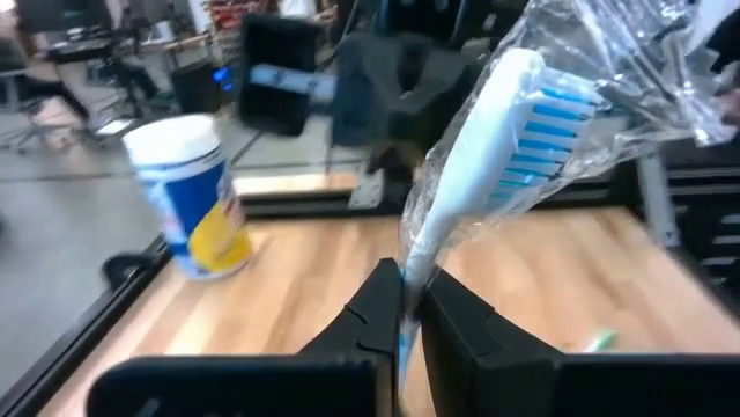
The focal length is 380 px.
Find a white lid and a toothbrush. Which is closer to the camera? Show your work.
White lid: at (176, 139), depth ≈ 43.7 cm
Toothbrush: at (504, 140), depth ≈ 7.9 cm
Compare the depths: 7.9 < 43.7
Answer: toothbrush
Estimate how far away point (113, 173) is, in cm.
336.7
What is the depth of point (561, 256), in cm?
50.4
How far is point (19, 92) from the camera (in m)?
3.198
